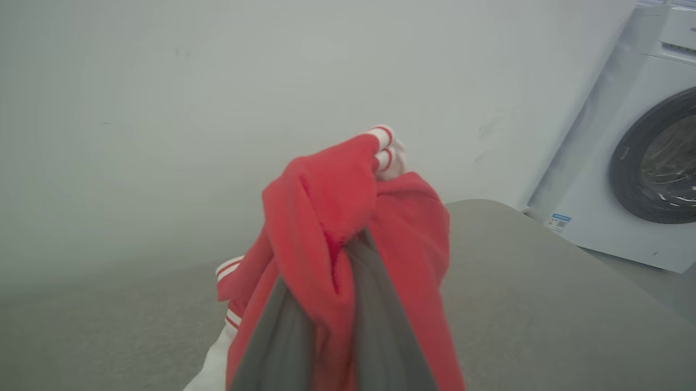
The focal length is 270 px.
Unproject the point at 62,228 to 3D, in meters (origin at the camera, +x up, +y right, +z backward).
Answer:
(-0.061, -0.430, -0.385)

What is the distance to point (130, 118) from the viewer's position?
357mm

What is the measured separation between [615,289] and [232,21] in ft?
2.397

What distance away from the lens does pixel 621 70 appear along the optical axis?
744mm

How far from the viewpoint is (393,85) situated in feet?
1.671

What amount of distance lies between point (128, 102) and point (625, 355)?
0.728 meters

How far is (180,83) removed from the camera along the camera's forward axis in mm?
364

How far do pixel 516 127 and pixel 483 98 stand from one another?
0.644 ft

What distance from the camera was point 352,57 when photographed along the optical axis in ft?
1.470

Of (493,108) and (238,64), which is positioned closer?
(238,64)

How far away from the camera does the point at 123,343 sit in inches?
9.86

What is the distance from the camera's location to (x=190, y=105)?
1.252ft

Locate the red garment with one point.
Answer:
(326, 216)

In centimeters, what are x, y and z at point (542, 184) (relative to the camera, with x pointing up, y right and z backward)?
(1.4, 72.9, -96.7)

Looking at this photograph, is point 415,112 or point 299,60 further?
point 415,112

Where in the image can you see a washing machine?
(641,151)

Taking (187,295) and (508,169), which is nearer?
(187,295)

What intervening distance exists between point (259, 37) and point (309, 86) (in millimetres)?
101

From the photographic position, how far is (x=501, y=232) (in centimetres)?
51.8
